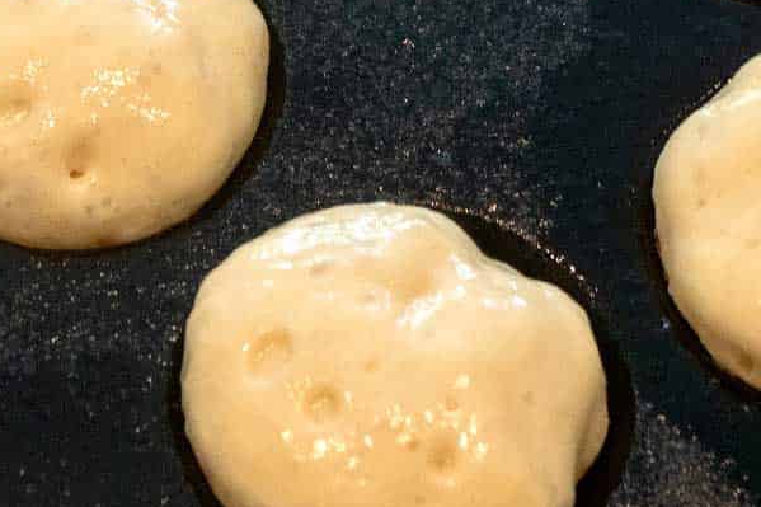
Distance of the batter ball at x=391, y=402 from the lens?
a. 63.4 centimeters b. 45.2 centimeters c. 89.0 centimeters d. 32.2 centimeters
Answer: d.
